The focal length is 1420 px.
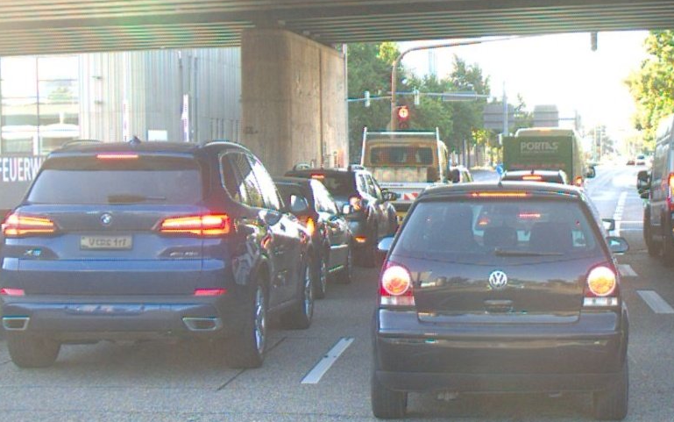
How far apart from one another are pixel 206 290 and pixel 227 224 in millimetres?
502

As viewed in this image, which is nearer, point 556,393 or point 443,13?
point 556,393

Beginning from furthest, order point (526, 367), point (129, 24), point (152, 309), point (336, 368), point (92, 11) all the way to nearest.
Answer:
point (129, 24)
point (92, 11)
point (336, 368)
point (152, 309)
point (526, 367)

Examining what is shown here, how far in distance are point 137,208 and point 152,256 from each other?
0.36 meters

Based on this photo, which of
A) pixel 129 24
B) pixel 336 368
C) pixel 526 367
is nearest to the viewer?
pixel 526 367

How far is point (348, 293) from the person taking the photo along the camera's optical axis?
18.6 m

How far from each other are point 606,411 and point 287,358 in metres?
3.87

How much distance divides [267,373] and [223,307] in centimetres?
76

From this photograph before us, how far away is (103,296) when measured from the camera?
10660 mm

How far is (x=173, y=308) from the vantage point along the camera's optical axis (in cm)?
1049

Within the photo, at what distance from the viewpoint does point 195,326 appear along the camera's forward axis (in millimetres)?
10518

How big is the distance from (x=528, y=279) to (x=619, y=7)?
26.1 metres

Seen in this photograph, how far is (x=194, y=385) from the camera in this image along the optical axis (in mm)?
10434

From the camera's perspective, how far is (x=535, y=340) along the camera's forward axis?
8.38 meters

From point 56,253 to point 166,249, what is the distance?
0.80 meters

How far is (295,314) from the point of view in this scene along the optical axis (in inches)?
552

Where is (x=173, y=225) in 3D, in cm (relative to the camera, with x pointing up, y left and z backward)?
(-9, 120, -1055)

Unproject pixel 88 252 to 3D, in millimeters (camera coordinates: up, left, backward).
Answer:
(-281, 1788, -10469)

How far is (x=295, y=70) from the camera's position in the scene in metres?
35.6

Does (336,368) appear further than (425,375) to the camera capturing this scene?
Yes

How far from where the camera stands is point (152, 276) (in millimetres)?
10541

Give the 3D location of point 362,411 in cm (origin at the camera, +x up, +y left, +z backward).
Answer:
(-124, -17, -928)

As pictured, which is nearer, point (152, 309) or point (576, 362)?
point (576, 362)
